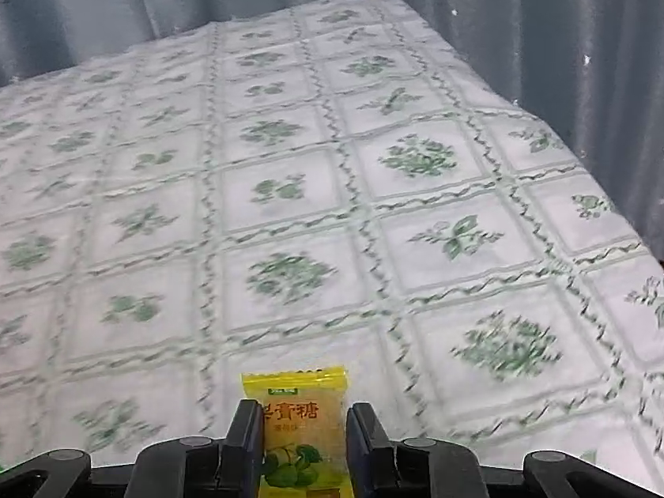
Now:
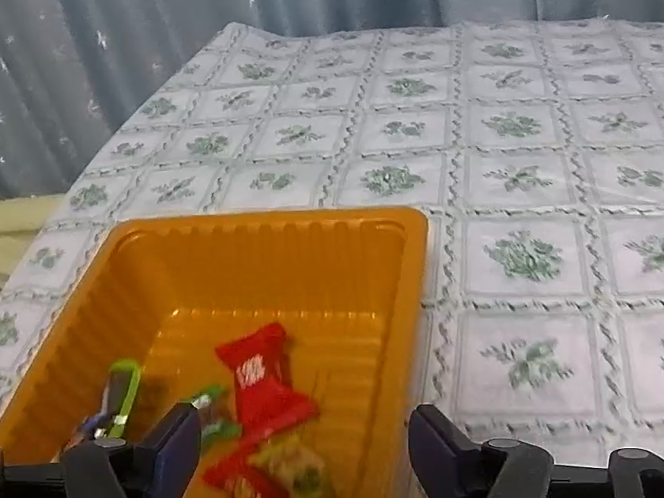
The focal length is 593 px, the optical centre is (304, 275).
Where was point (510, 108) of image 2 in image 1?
[77, 128]
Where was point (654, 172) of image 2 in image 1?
[170, 151]
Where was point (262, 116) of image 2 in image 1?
out of view
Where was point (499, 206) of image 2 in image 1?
[24, 215]
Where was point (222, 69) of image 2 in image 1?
out of view
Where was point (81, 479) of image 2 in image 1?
on the gripper
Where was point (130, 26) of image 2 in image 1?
out of view
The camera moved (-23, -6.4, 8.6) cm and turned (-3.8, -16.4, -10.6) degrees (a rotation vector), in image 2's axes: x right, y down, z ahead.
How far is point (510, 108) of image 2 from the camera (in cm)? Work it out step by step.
In image 1: (77, 128)
Lens distortion: too large to triangulate
Depth by eye ≈ 52.5 cm
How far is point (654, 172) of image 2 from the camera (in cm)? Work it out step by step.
In image 1: (170, 151)
Lens distortion: too large to triangulate
Depth by eye ≈ 41.0 cm
